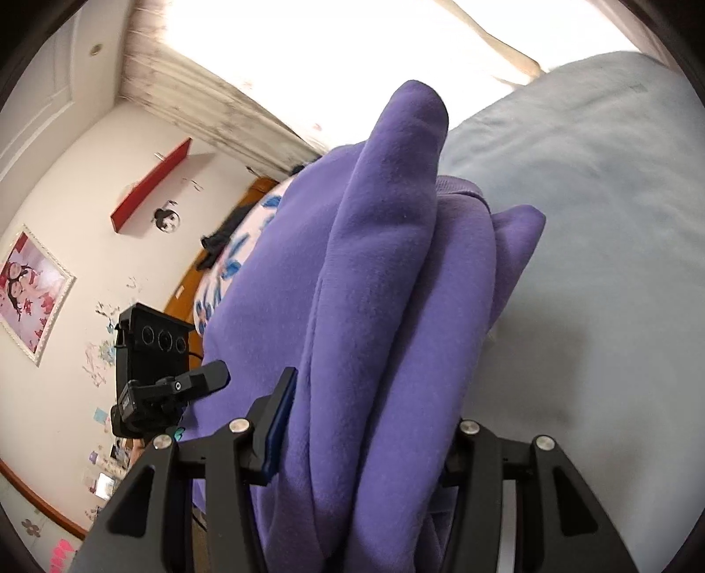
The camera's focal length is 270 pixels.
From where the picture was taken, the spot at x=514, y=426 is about 268 mm away.
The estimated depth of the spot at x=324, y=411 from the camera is 73 mm.
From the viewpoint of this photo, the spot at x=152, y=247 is 1151 mm away.
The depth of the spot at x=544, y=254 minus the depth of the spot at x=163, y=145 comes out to -823 mm.
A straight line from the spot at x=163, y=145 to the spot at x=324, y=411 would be 1928 mm long.
